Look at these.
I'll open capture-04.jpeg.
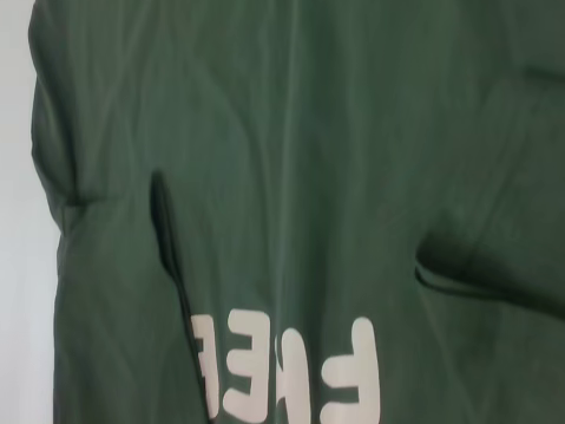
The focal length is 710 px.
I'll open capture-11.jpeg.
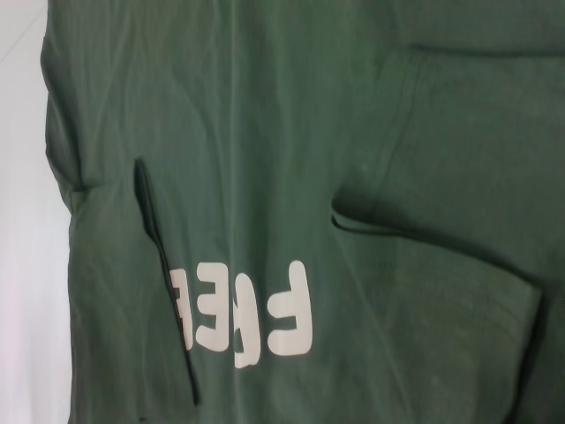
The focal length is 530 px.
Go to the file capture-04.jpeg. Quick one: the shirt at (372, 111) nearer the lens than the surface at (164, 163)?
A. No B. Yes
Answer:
B
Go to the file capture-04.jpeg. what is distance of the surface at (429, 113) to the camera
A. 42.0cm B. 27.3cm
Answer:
B
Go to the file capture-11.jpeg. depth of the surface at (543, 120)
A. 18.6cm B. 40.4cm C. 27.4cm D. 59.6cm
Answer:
A
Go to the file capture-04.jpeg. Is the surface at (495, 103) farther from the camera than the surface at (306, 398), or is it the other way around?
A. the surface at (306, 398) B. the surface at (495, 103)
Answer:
A
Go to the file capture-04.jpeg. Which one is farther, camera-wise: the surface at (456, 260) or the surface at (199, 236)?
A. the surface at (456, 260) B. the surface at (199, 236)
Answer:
B
